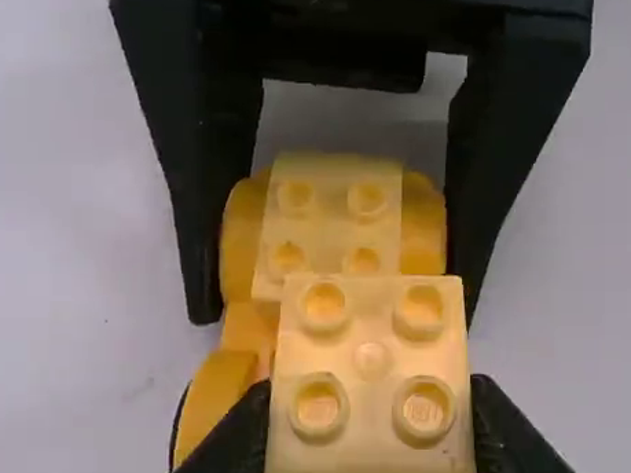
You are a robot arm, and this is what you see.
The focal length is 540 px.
**Question:** Report the point-to-point distance between the pale yellow block at <371, 469> and point <61, 308>. Report lengths in centimeters.
**Answer:** 11.8 centimeters

**Question:** How far from the camera would you say the pale yellow block at <371, 469> is? Report lengths in centimeters.
**Answer:** 8.1 centimeters

**Question:** Which of point <492, 426> and point <403, 257> is the camera farther from?
**Answer:** point <403, 257>

**Question:** Compute the depth of point <381, 0> in camera coordinates. Report lengths in centimeters.
**Answer:** 10.9 centimeters

**Question:** How far away from the viewer does point <462, 349> sit? Report lengths in centimeters.
**Answer:** 8.8 centimeters

**Question:** Work out how far point <61, 308> is from the camera's viewpoint. Report lengths in centimeters.
**Answer:** 16.4 centimeters

